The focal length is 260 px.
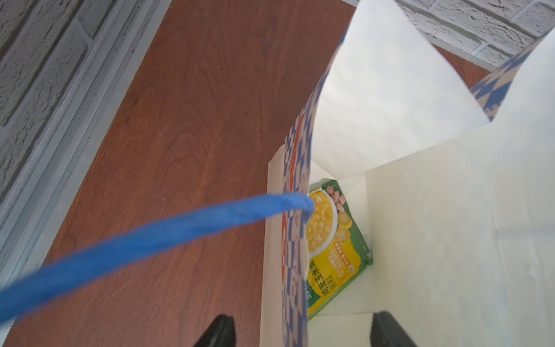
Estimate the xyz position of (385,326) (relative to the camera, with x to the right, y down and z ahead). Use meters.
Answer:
(0.035, 0.046, 0.080)

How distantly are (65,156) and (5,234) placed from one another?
0.098 metres

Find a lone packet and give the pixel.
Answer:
[327,248]

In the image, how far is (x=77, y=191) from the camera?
34.0 cm

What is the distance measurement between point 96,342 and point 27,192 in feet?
0.609

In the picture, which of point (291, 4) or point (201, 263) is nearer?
point (201, 263)

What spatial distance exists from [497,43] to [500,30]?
0.030 meters

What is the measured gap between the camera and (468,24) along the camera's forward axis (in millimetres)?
447

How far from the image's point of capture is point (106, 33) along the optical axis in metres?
0.400

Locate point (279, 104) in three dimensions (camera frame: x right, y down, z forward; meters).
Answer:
(0.005, -0.095, 0.387)

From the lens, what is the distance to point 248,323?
1.027 feet

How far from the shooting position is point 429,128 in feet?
0.464

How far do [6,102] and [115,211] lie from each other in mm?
147

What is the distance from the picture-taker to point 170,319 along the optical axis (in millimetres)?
305

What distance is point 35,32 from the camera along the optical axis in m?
0.311

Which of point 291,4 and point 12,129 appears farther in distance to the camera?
point 291,4

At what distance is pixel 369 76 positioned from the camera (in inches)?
4.77
